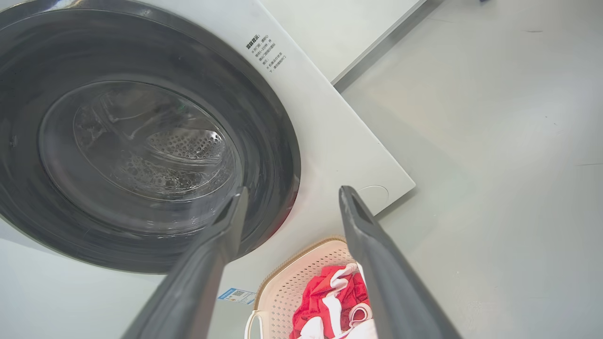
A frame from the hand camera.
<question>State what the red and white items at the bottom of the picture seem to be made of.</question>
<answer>fabric</answer>
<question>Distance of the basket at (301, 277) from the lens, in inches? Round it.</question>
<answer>21</answer>
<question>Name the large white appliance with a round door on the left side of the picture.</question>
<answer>a washing machine</answer>
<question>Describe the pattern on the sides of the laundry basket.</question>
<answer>small round holes</answer>
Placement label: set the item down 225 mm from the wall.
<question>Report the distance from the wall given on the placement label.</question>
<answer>225 mm</answer>
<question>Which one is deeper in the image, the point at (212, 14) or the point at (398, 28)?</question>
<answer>point at (398, 28)</answer>
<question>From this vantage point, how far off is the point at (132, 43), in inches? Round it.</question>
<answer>10</answer>
